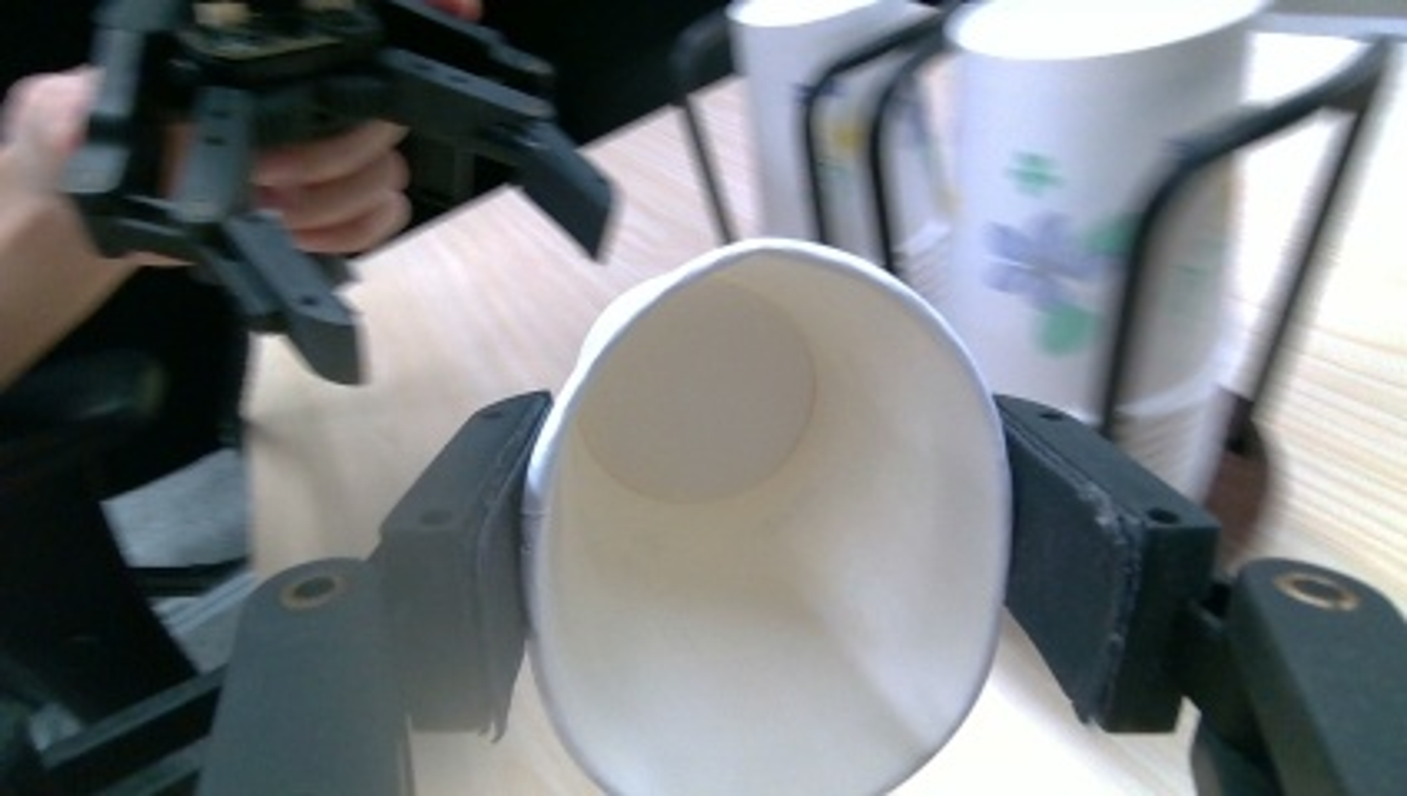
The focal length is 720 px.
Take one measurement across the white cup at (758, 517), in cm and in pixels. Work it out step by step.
Physical size ≈ 5.8 cm
Edges: (525, 517), (1007, 517)
Apparent size = 1007 - 525 = 482 px
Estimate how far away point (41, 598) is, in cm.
37.1
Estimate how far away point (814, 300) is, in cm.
10.8
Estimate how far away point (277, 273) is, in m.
0.156
